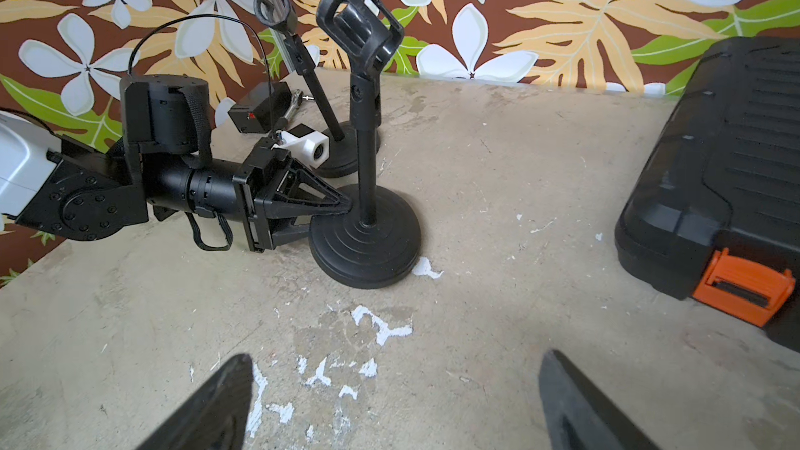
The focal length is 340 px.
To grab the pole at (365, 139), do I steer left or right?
Hmm, left.

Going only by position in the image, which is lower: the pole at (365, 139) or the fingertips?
The fingertips are lower in the image.

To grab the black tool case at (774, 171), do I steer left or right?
Hmm, right.

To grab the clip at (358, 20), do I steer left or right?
Hmm, left.

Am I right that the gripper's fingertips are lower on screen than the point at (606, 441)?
No.

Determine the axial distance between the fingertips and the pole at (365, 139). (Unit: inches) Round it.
Still 8 inches.

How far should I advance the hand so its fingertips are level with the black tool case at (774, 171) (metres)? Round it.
That'd be 0.14 metres.

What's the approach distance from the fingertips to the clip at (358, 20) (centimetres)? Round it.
Around 17 centimetres forward.

